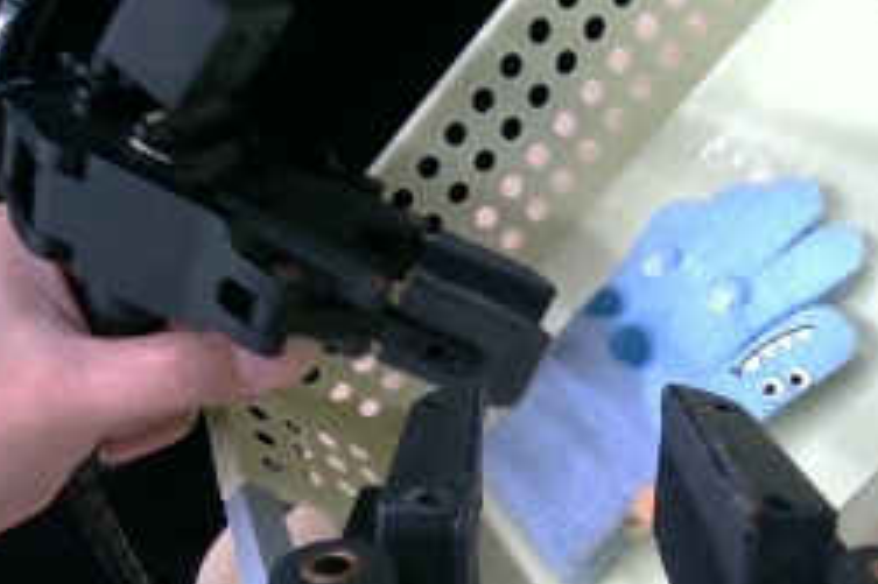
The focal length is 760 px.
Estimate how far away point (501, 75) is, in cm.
26.6
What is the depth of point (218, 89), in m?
0.19
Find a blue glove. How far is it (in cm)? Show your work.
Pixel: (711, 316)
Edges: (501, 505), (820, 227)
Apparent size = sqrt((820 - 501)^2 + (505 - 227)^2) = 423 px
Real size ≈ 12.7 cm
Distance = focal length * real size / apparent size = 760 * 12.7 / 423 = 22.8 cm
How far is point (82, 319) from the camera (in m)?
0.20
